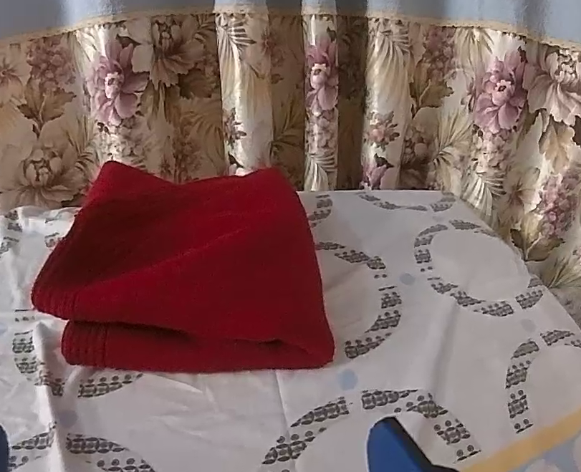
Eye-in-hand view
### How far does the camera sit from the spot at pixel [227, 421]?
The camera is 27.3 centimetres from the spot at pixel [227, 421].

### How far from the camera would you say the spot at pixel [69, 302] is?
The spot at pixel [69, 302] sits about 28.2 centimetres away.

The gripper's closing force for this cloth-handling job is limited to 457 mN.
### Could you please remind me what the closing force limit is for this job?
The closing force limit is 457 mN.

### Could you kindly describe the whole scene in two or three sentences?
A red piece of fabric rests on a surface covered with a white sheet that has dark, ring-shaped patterns. Behind it hangs a curtain with pink and cream flowers, with light blue fabric along the top. Part of a blue object can be seen at the bottom edge.

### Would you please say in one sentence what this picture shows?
The picture shows a folded red cloth lying on a white patterned sheet, with a floral curtain hanging behind it.

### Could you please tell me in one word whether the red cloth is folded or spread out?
Folded

### depth from camera for the flowered curtain seen at [185, 107]
That's 71.7 centimetres.

